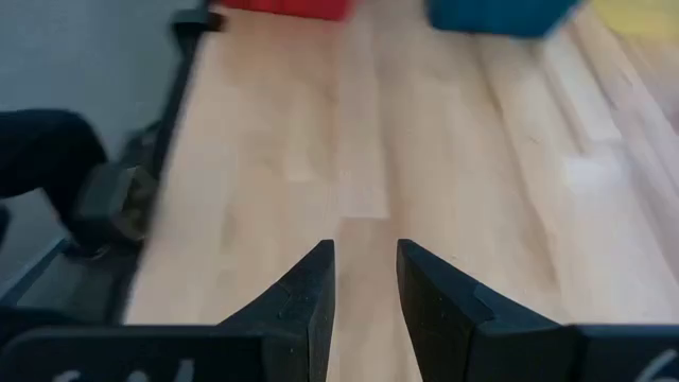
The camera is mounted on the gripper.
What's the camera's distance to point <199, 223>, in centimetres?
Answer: 27.9 cm, roughly.
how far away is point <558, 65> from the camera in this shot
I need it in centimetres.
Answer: Around 43.1 cm.
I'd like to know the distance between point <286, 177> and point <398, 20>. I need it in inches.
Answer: Roughly 11.0 in.
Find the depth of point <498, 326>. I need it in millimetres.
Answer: About 57 mm.
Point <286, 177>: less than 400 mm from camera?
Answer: yes
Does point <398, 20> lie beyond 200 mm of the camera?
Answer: yes
